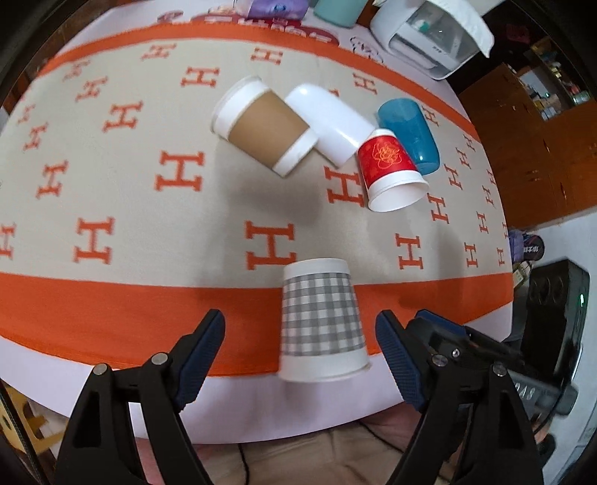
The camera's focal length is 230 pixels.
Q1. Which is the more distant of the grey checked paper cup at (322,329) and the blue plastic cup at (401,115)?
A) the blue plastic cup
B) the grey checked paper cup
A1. A

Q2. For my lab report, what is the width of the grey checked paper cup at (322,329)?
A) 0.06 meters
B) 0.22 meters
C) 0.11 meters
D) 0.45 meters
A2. A

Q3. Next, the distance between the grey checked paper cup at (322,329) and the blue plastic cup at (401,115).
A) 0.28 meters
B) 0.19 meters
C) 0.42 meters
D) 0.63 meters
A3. A

